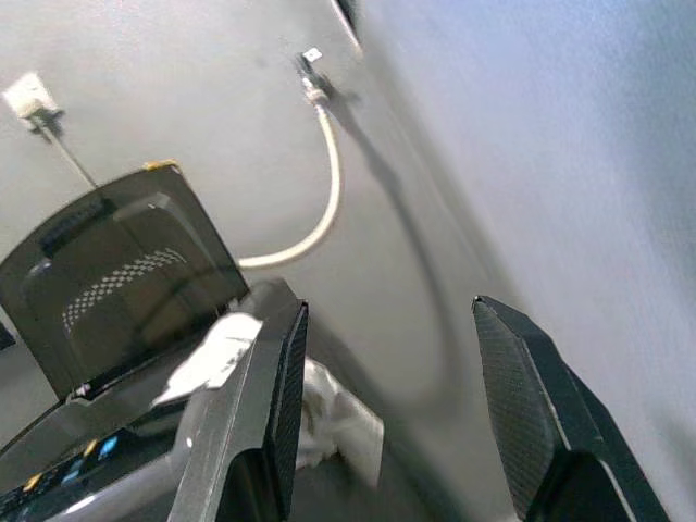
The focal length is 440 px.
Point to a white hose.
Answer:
[331, 210]

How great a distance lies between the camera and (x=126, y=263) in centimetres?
80.8

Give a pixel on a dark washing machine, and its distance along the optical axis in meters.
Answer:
(121, 273), 0.809 meters

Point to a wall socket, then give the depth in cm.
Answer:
[27,91], 98.3 cm

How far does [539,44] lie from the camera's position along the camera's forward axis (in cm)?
21.1

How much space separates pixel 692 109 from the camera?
0.473ft

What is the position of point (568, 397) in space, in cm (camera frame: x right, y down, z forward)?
(3.7, 2.4, 7.3)

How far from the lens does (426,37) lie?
1.276 feet

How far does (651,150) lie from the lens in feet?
0.573

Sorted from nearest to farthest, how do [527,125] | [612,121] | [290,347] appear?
[290,347]
[612,121]
[527,125]

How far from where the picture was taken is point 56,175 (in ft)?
3.287

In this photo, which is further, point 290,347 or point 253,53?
point 253,53

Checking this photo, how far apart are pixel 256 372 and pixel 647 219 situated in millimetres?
201

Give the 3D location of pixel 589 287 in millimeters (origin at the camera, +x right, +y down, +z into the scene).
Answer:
(181, 25, 326)

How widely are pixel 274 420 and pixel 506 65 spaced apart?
0.257 metres

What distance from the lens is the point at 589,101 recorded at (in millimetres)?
197

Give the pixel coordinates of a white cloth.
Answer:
(327,418)

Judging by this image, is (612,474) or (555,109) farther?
(555,109)

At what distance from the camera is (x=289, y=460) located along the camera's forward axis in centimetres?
7.9

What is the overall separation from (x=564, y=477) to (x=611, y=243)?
0.221m

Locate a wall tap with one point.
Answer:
[310,71]

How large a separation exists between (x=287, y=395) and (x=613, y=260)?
0.248 m
